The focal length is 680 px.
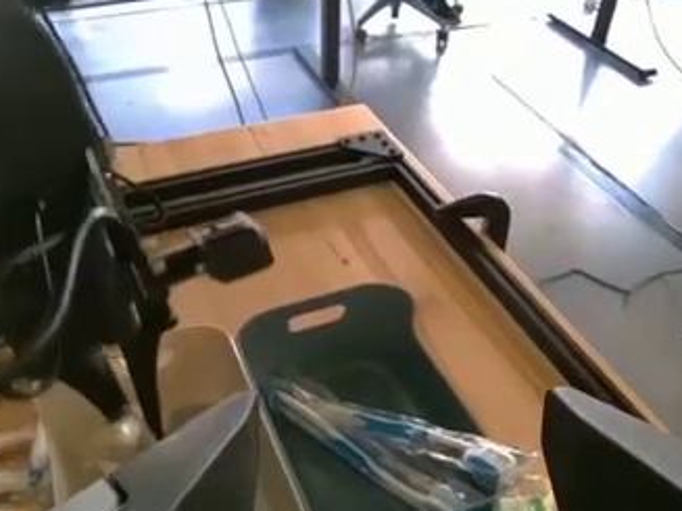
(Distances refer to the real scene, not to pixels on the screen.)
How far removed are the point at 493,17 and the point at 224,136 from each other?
114.84 inches

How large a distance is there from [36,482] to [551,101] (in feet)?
8.807

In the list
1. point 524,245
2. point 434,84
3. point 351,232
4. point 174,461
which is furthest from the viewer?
point 434,84

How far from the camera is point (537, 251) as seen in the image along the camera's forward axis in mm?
2035

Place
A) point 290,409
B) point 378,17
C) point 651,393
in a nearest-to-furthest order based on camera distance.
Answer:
point 290,409
point 651,393
point 378,17

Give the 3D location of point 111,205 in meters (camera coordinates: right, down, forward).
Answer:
(-0.101, -0.022, 0.299)

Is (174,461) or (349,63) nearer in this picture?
(174,461)

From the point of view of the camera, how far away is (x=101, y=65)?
2.909 m

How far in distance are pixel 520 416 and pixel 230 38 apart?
292.3 cm

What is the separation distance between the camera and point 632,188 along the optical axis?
2301mm

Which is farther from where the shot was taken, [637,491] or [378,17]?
[378,17]

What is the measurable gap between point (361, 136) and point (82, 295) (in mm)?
584

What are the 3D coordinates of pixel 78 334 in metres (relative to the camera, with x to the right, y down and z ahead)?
(-0.119, 0.036, 0.303)

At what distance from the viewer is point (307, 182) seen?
757 mm

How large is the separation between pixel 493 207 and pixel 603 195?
173.2 cm

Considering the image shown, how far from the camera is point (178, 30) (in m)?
3.222

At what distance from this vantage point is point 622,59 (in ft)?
9.930

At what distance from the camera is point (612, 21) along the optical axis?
130.08 inches

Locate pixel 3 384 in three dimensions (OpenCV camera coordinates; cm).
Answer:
(-15.0, 5.8, 29.6)

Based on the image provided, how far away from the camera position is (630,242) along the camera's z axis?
2.068 m

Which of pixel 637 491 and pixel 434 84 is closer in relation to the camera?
pixel 637 491

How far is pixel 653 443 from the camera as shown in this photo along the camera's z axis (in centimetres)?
8.1

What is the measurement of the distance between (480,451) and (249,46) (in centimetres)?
290.6
